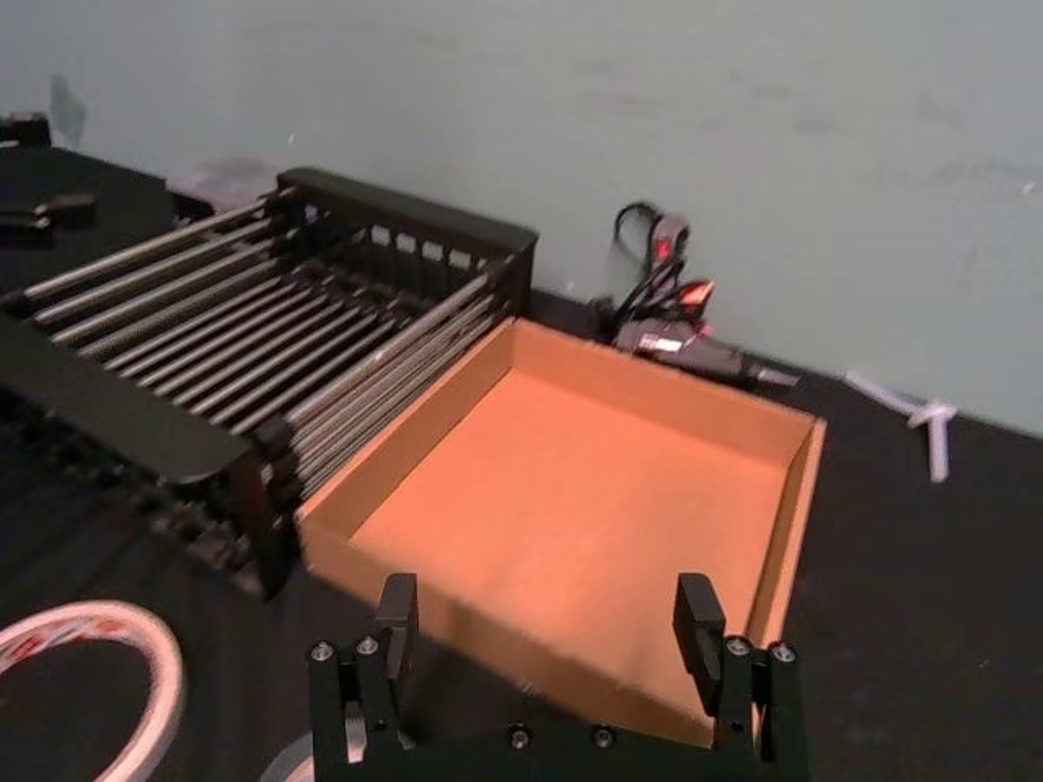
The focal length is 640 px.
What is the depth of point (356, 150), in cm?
56.1
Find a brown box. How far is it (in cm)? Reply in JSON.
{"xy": [566, 473], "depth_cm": 36.5}
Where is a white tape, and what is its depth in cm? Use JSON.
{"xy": [95, 619], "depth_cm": 26.7}
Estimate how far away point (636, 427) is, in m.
0.40
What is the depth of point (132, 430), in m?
0.24
